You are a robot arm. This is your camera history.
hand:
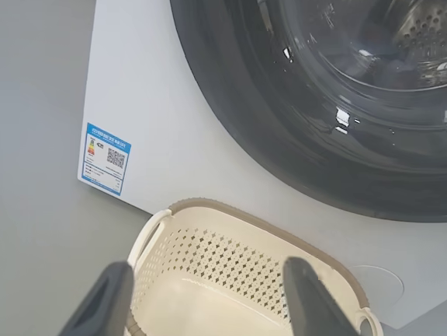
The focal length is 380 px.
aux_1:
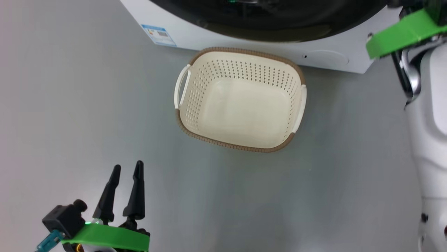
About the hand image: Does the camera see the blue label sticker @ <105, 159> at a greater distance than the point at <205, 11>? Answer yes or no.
yes
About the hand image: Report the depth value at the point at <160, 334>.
approx. 46.1 cm
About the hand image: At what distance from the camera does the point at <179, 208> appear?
approx. 44.5 cm
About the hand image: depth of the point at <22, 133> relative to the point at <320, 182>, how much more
approx. 19.8 cm
